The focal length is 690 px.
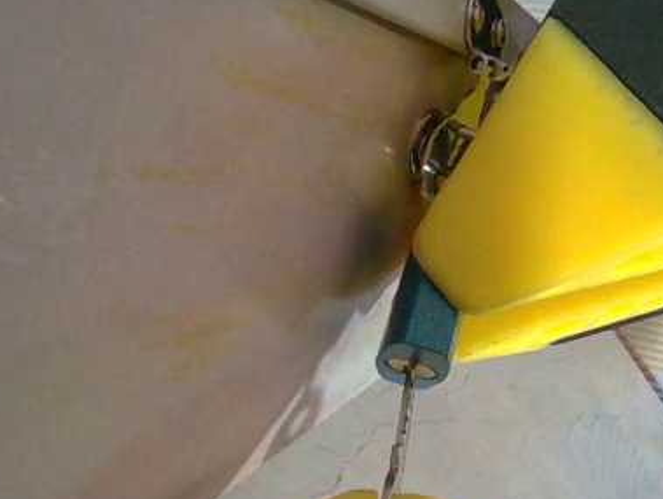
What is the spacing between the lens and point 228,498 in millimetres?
235

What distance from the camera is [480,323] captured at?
107 millimetres

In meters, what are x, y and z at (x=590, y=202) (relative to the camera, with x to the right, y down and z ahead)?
(0.034, -0.006, 0.089)

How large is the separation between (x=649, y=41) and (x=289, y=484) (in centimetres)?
21.0

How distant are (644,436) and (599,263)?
51.6 centimetres

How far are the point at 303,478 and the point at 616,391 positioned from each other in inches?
14.85

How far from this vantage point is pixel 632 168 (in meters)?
0.086

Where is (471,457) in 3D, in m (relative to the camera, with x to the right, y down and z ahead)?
(0.073, 0.108, 0.348)

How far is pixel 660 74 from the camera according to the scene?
0.295 ft

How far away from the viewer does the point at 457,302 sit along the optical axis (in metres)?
0.101

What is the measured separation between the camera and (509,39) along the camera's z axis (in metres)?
0.120

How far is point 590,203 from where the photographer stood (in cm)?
8.9

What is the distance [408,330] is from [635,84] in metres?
0.046

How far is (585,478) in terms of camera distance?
420 millimetres

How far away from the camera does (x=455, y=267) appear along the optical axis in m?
0.100

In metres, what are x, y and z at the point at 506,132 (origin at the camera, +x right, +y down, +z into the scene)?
(0.024, -0.016, 0.094)
